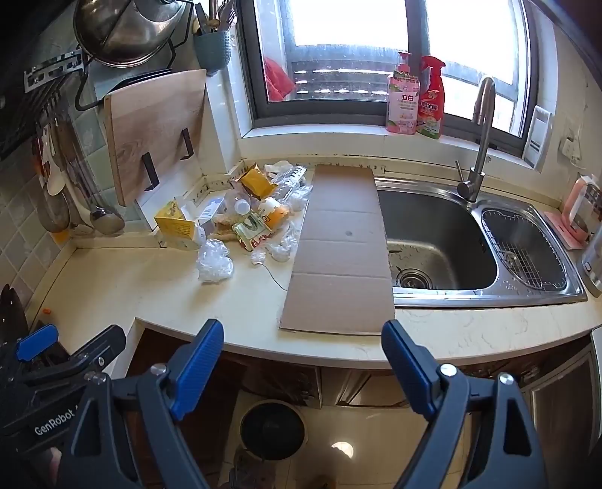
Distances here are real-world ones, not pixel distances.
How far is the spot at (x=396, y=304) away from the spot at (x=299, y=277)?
approx. 160 mm
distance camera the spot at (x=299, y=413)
approx. 646 mm
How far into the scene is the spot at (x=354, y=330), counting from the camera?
approx. 301 mm
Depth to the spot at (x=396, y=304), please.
approx. 326 mm
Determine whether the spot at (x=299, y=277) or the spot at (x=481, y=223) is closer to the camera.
the spot at (x=299, y=277)
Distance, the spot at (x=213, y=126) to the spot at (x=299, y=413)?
approx. 911 mm
